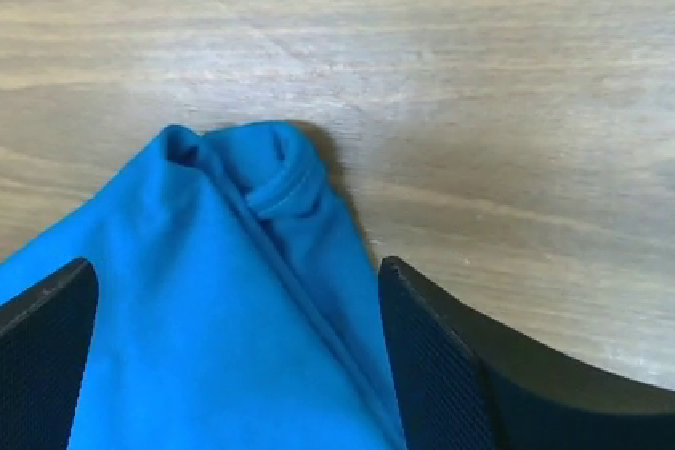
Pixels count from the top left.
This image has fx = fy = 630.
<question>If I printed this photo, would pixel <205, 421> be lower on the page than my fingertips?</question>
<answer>yes</answer>
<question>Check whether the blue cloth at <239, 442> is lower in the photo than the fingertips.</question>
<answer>yes</answer>
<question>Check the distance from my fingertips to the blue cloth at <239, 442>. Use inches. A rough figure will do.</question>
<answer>4 inches</answer>
